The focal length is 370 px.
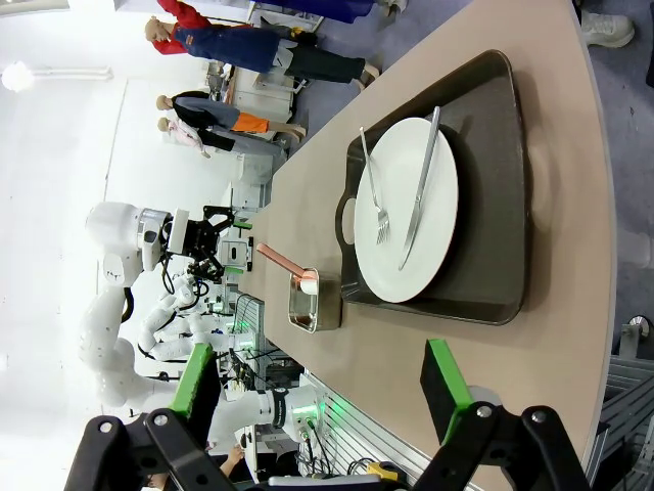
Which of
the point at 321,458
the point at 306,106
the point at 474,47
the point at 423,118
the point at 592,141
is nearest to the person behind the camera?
the point at 592,141

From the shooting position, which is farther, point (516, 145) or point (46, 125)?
point (46, 125)

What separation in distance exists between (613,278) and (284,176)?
3.474ft

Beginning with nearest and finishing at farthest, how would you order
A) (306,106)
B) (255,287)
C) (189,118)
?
(255,287), (189,118), (306,106)

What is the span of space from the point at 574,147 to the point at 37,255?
6.020 meters

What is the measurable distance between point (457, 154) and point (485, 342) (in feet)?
0.735

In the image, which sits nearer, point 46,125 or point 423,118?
point 423,118

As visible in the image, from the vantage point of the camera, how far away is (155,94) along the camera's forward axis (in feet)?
16.690

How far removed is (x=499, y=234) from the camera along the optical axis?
1.184 feet

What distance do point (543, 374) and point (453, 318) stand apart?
0.399 feet

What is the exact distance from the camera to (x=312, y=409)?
1.114m

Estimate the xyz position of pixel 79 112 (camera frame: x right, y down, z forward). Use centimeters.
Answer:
(-387.0, -217.6, 456.1)

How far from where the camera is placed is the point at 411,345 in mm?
497

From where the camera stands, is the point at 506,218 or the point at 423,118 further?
the point at 423,118

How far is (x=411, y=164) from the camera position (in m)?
0.500

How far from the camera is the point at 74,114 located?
4528mm

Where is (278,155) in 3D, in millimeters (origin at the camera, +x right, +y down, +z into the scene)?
(-657, -1272, 4780)

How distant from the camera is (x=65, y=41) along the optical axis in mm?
3729

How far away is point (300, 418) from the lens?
1095 millimetres

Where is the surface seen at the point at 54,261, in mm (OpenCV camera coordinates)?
(-4002, 136, 4394)

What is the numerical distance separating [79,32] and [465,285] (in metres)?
5.791

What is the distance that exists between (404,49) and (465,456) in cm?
246.8

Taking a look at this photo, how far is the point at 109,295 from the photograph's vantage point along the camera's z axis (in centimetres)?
68.8
